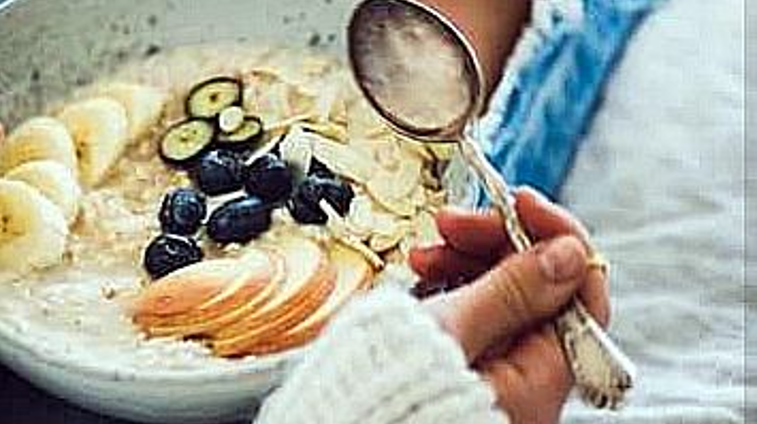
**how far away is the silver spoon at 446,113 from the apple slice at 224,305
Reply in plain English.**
They're about 0.104 m apart.

